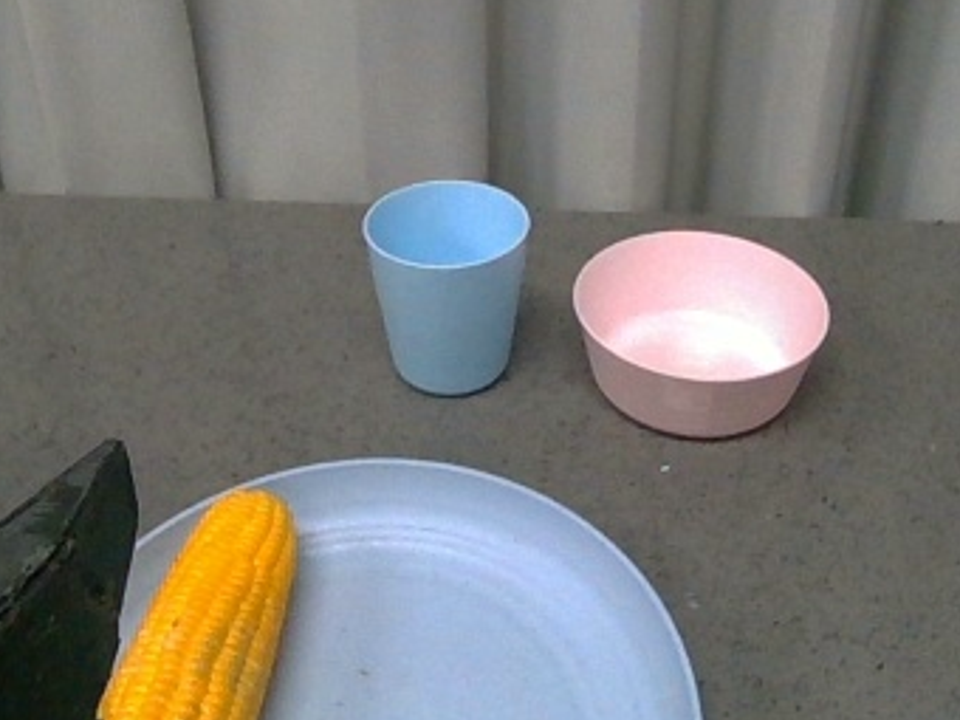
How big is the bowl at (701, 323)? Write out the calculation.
Real span: about 11.3 cm
Edge pixels: (585, 334), (825, 334)
Span in the image = 825 - 585 = 240 px
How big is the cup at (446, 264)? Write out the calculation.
Real span: about 10.4 cm
Edge pixels: (446, 182), (446, 393)
Span in the image = 393 - 182 = 211 px
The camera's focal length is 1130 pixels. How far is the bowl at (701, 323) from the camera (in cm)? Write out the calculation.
Distance from the camera = focal length * real span / span in the image = 1130 * 11.3 / 240 = 53.2 cm
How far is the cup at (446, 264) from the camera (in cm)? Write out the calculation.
Distance from the camera = focal length * real span / span in the image = 1130 * 10.4 / 211 = 55.7 cm
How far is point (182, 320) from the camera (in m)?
0.600
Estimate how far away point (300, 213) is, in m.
0.696
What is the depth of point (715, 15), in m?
0.666
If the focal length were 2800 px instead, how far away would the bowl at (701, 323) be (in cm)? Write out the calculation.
Distance from the camera = focal length * real span / span in the image = 2800 * 11.3 / 240 = 131.8 cm
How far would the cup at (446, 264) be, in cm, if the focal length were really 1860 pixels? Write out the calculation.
Distance from the camera = focal length * real span / span in the image = 1860 * 10.4 / 211 = 91.7 cm
